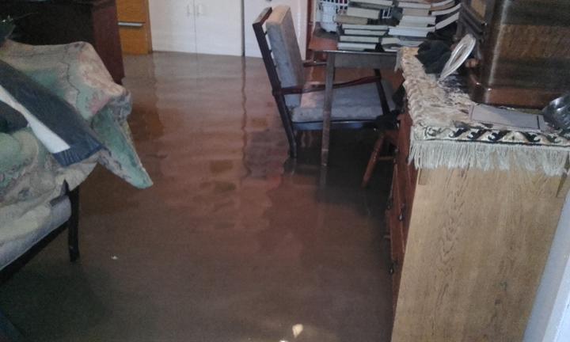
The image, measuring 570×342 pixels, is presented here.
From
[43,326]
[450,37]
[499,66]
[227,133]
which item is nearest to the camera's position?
[499,66]

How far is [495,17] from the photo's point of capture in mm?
1230

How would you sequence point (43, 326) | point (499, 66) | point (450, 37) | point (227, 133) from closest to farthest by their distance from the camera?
point (499, 66)
point (43, 326)
point (450, 37)
point (227, 133)

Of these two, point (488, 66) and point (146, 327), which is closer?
point (488, 66)

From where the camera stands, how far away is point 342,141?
3250mm

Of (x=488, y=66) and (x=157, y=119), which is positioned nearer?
(x=488, y=66)

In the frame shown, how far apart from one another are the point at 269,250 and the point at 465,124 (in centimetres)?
114

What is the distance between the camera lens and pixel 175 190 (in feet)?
8.47

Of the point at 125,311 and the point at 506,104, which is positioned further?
the point at 125,311

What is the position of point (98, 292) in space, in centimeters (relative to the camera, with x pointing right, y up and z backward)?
(-71, -47, -187)

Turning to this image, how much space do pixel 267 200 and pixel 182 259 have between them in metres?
0.60

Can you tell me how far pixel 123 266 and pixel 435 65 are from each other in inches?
56.5

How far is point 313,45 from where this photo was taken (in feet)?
8.70

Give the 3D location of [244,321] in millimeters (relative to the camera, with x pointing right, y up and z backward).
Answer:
(-146, -538, -1751)

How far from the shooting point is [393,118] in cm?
251

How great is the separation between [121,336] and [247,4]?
4078 millimetres

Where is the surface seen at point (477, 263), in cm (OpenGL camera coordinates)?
(55, -26, -139)

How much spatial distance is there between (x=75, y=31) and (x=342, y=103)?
1977mm

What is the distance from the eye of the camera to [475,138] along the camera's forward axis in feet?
3.94

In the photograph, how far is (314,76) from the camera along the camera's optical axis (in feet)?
14.8

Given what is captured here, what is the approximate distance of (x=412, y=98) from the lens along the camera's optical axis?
1.43 m

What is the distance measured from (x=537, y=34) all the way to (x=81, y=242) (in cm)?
191

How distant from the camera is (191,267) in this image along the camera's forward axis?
2.01m
